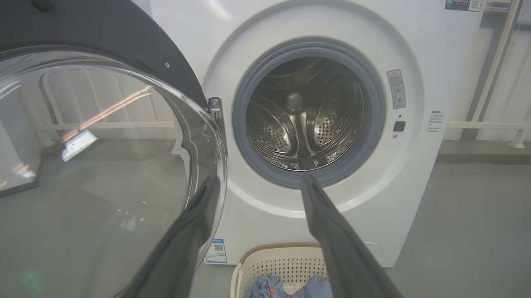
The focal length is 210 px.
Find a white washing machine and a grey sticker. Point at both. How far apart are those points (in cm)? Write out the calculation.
White washing machine: at (327, 75), depth ≈ 41.5 cm
Grey sticker: at (393, 73), depth ≈ 39.6 cm
Difference in the image plane ≈ 12.5 cm
Depth difference = 41.5 − 39.6 = 1.9 cm
Total distance = √(difference in the image plane² + depth difference²) = √(12.5² + 1.9²) = 12.6 cm
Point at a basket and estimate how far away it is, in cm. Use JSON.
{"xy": [293, 262], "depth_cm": 56.0}
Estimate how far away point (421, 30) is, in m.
0.353
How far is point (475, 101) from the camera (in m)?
1.218
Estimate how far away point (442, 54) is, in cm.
36.5
